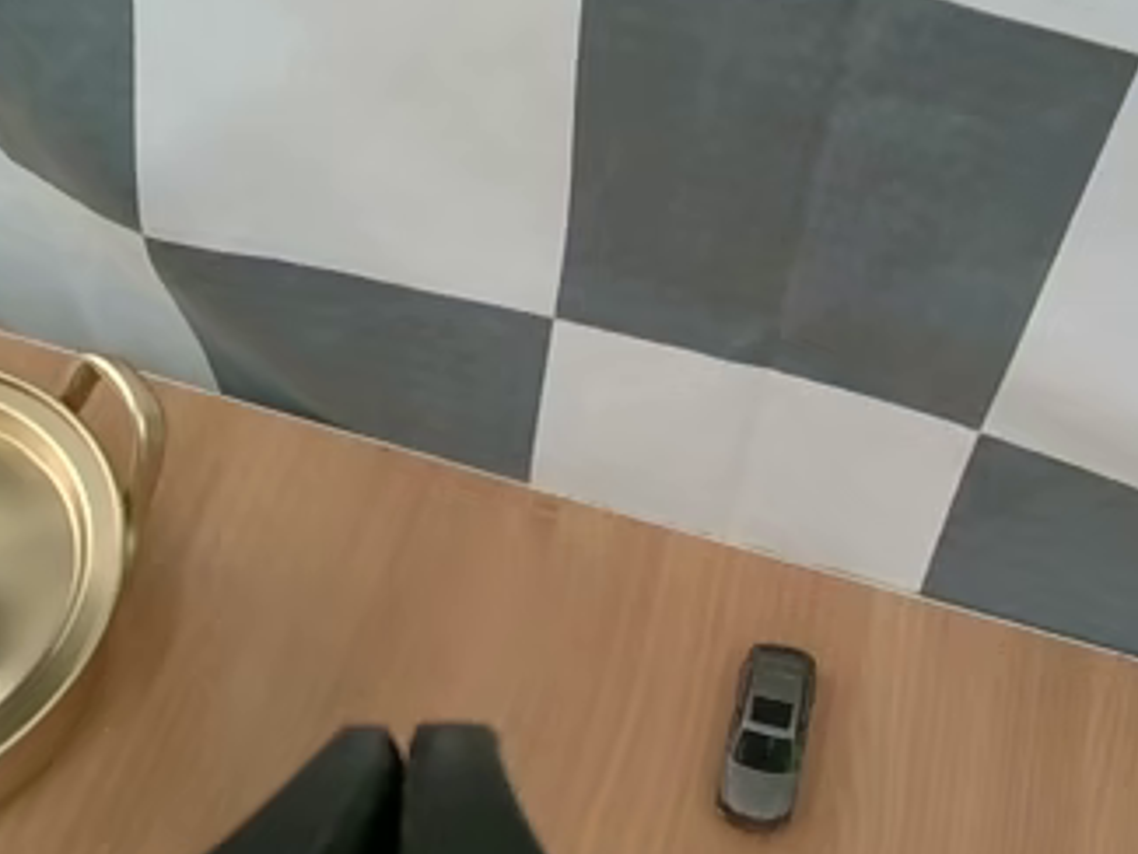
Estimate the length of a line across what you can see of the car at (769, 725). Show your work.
Physical size ≈ 6.3 cm
Edge pixels: (751, 828), (784, 649)
Size in the image = √((784 - 751)² + (828 - 649)²) = 182 px
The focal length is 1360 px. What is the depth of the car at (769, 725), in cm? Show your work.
Distance = focal length × physical size / size in the image = 1360 × 6.3 / 182 = 47.1 cm
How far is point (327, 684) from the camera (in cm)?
48.9
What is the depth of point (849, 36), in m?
0.38
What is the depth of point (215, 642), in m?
0.50
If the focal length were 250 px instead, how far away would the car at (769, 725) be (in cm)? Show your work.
Distance = focal length × physical size / size in the image = 250 × 6.3 / 182 = 8.7 cm
